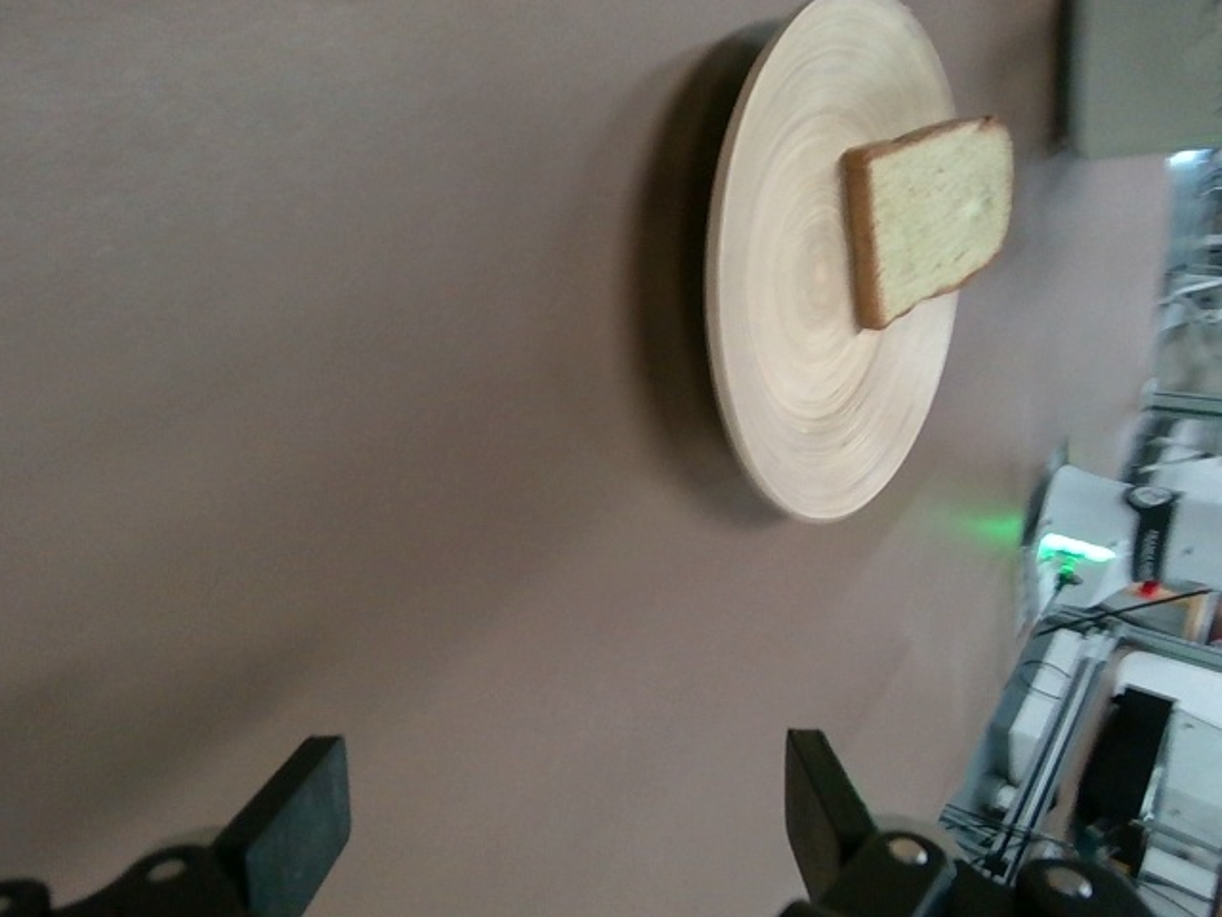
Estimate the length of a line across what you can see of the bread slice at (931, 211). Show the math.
Real span ≈ 11.0 cm
Endpoints: (923, 129), (939, 292)
Span in the image = sqrt((939 - 923)^2 + (292 - 129)^2) = 164 px
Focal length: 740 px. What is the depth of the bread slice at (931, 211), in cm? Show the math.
Depth = focal length * real span / span in the image = 740 * 11.0 / 164 = 49.6 cm
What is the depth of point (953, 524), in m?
0.768
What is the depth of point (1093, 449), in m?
1.248
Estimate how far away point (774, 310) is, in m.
0.428
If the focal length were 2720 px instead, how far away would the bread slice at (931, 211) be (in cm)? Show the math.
Depth = focal length * real span / span in the image = 2720 * 11.0 / 164 = 182.4 cm
